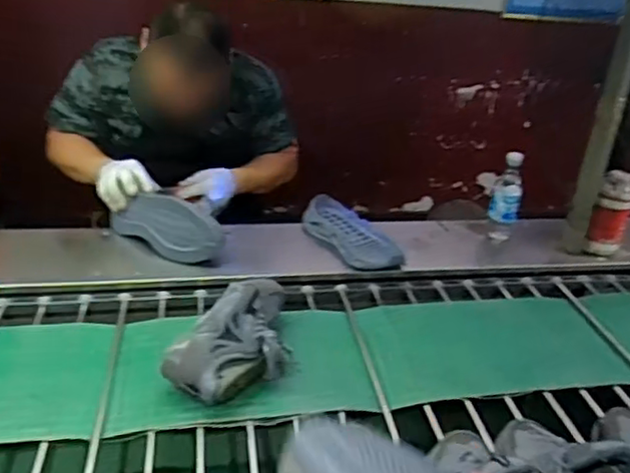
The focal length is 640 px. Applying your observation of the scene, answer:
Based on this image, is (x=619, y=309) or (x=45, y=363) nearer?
(x=45, y=363)

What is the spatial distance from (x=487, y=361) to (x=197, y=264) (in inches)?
23.17

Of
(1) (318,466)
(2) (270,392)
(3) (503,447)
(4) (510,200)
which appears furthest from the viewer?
(4) (510,200)

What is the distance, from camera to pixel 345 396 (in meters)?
1.011

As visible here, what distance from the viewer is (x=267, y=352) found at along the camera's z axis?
102.0 centimetres

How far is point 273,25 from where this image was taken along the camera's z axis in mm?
2575

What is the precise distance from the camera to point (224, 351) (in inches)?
39.21

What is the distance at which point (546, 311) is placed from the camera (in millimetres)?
1333

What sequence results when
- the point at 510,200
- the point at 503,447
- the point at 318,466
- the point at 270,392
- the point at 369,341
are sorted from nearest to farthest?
the point at 318,466 → the point at 503,447 → the point at 270,392 → the point at 369,341 → the point at 510,200

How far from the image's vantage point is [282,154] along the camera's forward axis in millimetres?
1693

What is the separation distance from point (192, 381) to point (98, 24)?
6.448 feet

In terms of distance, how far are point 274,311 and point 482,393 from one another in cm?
38.3

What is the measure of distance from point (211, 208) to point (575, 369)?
2.655 feet

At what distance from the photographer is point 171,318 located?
3.845 feet

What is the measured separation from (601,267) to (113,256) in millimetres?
1110

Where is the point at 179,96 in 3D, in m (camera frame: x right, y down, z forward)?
(-0.285, -0.295, 1.373)

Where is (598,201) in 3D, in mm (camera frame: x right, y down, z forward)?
(628, -77, 1385)

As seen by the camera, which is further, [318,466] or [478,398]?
[478,398]

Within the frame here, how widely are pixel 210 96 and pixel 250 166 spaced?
21.6 centimetres

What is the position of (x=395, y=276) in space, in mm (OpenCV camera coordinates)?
(172, 85, 1367)

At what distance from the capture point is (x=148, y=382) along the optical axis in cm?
101.5

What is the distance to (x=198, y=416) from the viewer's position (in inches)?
37.55

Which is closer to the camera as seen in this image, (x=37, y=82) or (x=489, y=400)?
(x=489, y=400)
